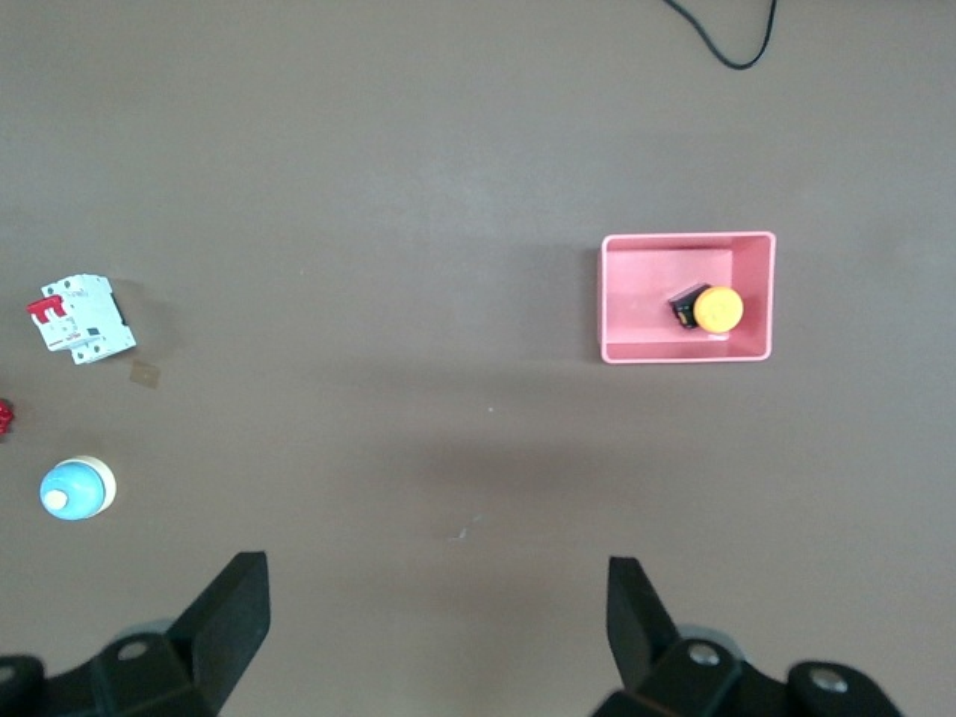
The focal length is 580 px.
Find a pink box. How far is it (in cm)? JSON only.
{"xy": [646, 269], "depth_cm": 55.4}
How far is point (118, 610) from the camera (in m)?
0.622
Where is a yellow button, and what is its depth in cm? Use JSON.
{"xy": [719, 306], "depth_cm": 47.7}
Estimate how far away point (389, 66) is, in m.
0.537
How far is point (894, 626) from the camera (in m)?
0.597
